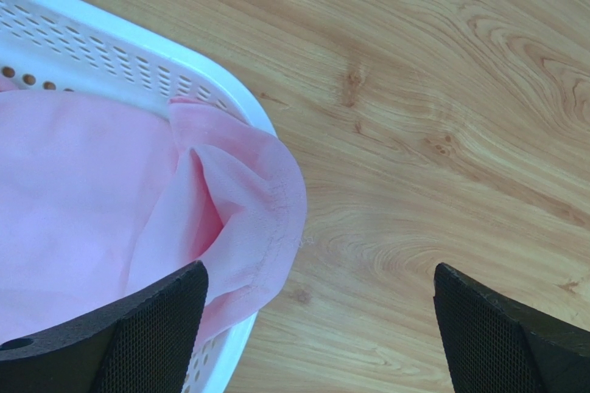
Query: How much left-right adjustment before the fingers are lined up with the crumpled pink t-shirt at pixel [64, 210] in meters? Tell me briefly.
Result: Probably 0.162 m left.
Query: With 0.2 m more along my pointing direction, would I still be short of the white lattice basket at pixel [228, 92]?
Result: no
Query: Determine if the end effector, advanced 0.13 m along its pointing direction, would still be short of the crumpled pink t-shirt at pixel [64, 210].
Result: no
Query: Compute the lateral displacement of the white lattice basket at pixel [228, 92] from the center of the fingertips. (Unit: meters) Tell me briefly.
Result: Close to 0.048 m left.
